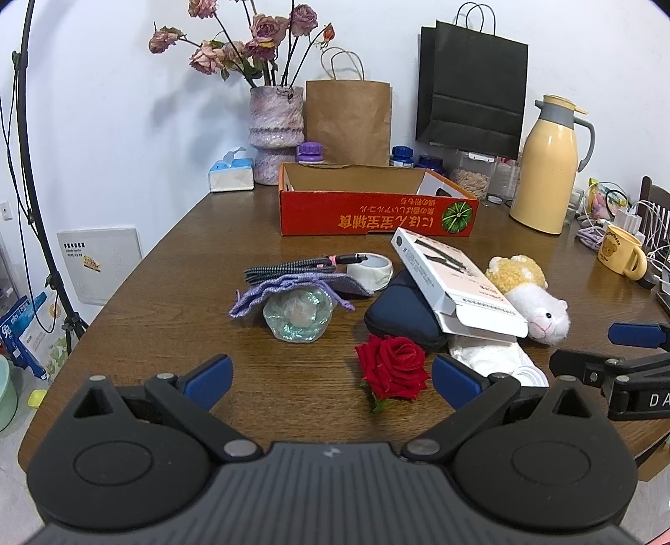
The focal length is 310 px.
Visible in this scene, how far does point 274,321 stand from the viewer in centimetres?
26.4

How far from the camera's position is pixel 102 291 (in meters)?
0.98

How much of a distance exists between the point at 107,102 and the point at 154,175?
302 mm

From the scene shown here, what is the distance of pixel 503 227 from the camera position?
1.881ft

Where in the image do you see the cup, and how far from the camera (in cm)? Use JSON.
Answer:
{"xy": [299, 317], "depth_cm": 25.9}

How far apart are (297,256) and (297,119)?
0.40m

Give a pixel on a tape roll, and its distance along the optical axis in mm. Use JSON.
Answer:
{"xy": [372, 268], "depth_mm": 329}

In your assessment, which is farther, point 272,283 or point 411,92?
point 411,92

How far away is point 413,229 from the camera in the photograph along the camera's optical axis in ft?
1.59

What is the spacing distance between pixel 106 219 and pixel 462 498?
1.15m

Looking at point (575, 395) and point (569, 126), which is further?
point (569, 126)

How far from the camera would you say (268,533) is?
0.04 meters

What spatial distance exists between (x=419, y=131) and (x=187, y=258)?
63.9cm

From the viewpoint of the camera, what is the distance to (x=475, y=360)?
0.25 metres

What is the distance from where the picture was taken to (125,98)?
646 mm

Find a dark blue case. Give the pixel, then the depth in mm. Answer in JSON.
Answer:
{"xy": [397, 318], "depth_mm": 245}

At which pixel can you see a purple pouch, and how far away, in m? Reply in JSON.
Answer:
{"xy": [279, 283], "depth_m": 0.236}

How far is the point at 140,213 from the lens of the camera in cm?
84.1

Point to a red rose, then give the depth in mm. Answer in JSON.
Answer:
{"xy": [394, 369], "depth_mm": 213}

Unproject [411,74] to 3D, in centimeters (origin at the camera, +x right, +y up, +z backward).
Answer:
(20.0, 52.9, -66.4)

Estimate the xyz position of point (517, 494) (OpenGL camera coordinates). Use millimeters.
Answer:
(34, -39, -40)

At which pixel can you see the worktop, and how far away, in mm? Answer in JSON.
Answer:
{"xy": [167, 268], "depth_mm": 373}

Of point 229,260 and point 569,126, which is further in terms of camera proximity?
point 569,126
